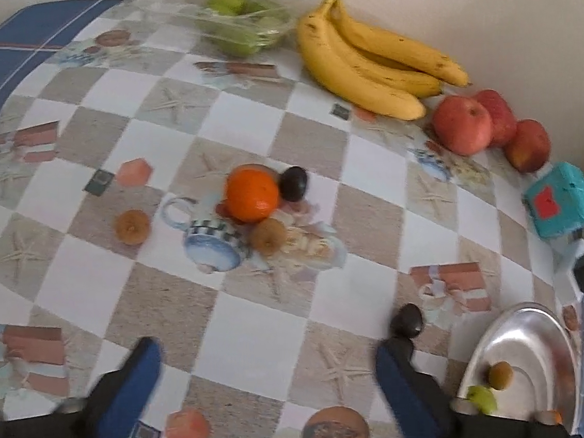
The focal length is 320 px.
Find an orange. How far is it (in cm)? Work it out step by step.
Pixel: (252, 194)
Edges: (252, 167), (252, 222)
Size in pixels = 222 - 167 = 55 px
Real size ~ 4.0 cm
Depth = focal length * real size / size in pixels = 320 * 4.0 / 55 = 23.3 cm
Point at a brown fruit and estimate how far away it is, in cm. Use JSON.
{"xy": [131, 224], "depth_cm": 20.8}
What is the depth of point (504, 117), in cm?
29.7
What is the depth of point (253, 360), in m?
0.210
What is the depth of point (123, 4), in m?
0.342
